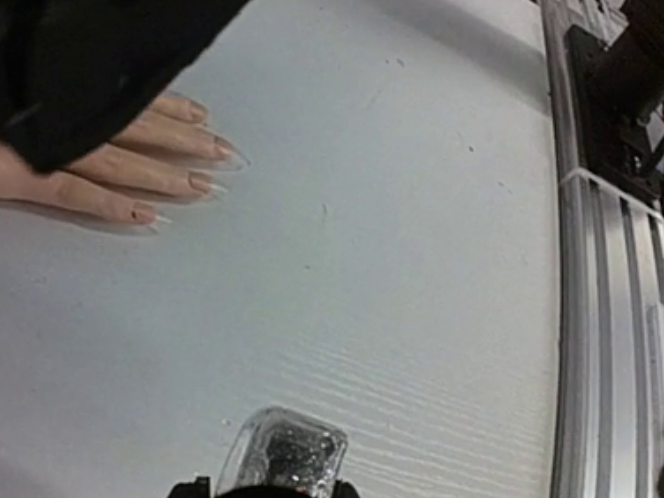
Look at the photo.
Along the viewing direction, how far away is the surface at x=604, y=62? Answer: 43.7 centimeters
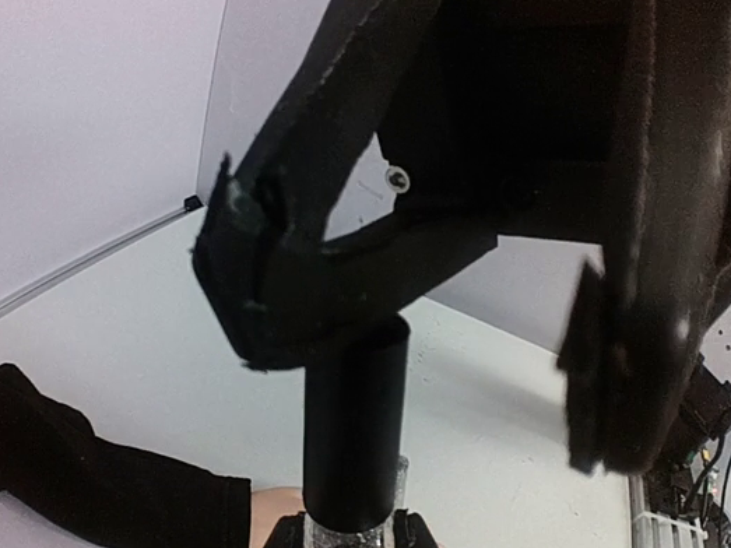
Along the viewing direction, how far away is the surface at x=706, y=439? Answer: 42.4 centimeters
